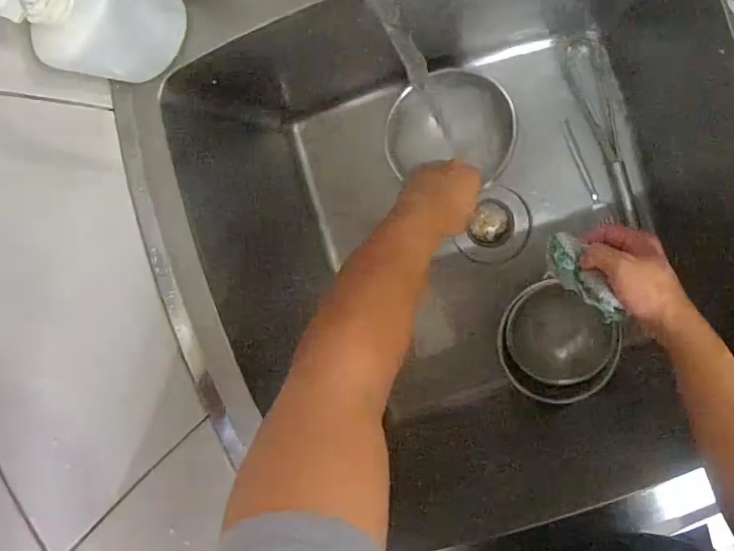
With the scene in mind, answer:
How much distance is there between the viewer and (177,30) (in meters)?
0.413

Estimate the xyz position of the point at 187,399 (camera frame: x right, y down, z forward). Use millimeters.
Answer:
(-170, 107, 444)

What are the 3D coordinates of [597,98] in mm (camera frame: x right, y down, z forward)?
(324, -266, 674)

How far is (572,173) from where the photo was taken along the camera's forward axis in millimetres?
711

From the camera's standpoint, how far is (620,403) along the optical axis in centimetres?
59.5

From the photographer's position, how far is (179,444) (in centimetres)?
41.8

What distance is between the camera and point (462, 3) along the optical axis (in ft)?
2.389

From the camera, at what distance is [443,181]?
1.711ft

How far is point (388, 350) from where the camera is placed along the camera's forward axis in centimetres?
39.1

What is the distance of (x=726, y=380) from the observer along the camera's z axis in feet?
1.113

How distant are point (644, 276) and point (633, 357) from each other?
0.968 ft

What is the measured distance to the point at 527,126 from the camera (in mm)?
731

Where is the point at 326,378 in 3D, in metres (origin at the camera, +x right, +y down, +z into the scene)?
(-0.029, 0.068, 0.347)
